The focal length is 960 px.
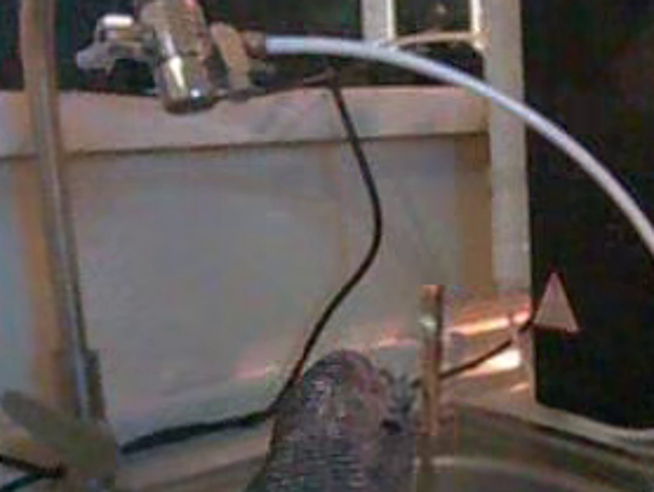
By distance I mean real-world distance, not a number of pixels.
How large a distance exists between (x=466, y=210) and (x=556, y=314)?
0.563ft

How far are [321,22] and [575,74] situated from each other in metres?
0.215

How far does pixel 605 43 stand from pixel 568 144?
15.8 cm

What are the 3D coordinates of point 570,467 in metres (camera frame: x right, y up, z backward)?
(0.149, -0.136, -0.562)

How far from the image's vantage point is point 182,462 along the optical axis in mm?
609

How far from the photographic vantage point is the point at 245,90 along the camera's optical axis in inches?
16.21

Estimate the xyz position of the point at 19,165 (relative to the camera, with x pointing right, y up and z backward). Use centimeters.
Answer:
(-17.2, 4.4, -57.4)

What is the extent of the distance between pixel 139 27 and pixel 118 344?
27.5 centimetres

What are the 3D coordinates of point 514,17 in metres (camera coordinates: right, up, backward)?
(0.129, 0.157, -0.659)

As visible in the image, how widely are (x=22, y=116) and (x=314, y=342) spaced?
230 mm

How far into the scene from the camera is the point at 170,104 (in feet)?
1.318

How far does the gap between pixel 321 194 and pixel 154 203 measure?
0.127 metres

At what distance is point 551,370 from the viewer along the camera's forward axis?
64.7 cm

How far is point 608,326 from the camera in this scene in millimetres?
602

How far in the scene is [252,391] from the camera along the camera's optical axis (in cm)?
67.3

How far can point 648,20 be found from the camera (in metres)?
0.550

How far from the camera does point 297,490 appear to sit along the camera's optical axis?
0.240 feet

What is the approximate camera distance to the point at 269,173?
674 millimetres
